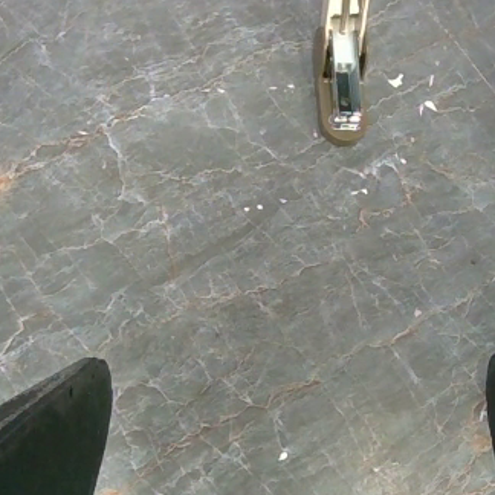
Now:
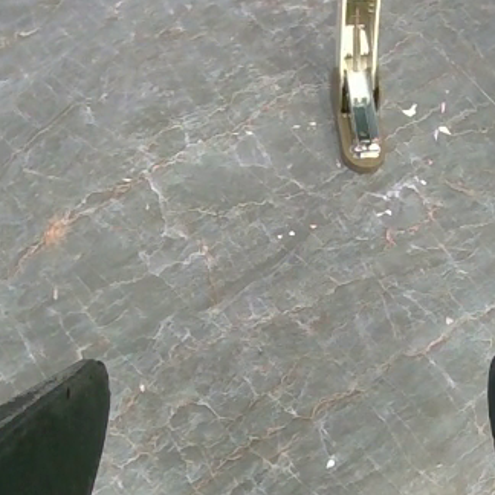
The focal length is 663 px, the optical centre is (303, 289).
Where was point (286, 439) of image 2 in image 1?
[239, 428]
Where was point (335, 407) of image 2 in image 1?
[292, 396]
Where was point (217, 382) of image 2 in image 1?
[169, 364]
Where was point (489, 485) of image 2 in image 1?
[444, 485]
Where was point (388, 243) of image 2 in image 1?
[361, 225]
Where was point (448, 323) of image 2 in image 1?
[416, 315]
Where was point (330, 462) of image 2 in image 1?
[283, 454]
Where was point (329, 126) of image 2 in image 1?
[308, 90]
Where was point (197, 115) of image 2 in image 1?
[165, 65]
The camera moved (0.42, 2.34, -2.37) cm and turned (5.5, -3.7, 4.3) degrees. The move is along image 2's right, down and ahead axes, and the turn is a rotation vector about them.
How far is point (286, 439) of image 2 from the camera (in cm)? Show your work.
Same point in image 1: (239, 428)
Lens distortion: small
With the camera's turn undone = (239, 428) rotated by (-5.5, 3.7, -4.3) degrees = (294, 498)
Disparity in y = 498 - 439 = 59 px
Pixels from centre = 498 - 289 = 209 px
Depth = (focal length * move down - pixels from centre * move ahead) / disparity = (663 * 2.34 - 209 * (-2.37)) / 59 = (1551.42 - (-495.33)) / 59 = 2046.75 / 59 = 34.7 cm
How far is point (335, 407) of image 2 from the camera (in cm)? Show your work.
Same point in image 1: (292, 396)
Lens distortion: small
With the camera's turn undone = (292, 396) rotated by (-5.5, 3.7, -4.3) degrees = (346, 462)
Disparity in y = 462 - 407 = 55 px
Pixels from centre = 462 - 289 = 173 px
Depth = (focal length * move down - pixels from centre * move ahead) / disparity = (663 * 2.34 - 173 * (-2.37)) / 55 = (1551.42 - (-410.01)) / 55 = 1961.43 / 55 = 35.7 cm
